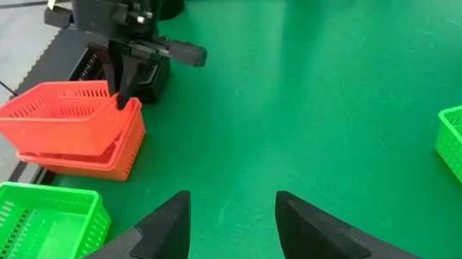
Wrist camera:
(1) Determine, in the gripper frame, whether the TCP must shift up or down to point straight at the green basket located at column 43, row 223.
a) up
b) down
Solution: b
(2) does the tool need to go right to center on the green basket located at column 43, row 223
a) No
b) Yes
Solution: a
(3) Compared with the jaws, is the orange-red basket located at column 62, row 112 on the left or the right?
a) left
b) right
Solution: a
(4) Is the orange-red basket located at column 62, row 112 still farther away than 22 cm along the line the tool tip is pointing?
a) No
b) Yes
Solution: b
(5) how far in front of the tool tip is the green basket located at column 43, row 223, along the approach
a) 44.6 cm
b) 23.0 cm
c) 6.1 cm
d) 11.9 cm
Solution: b
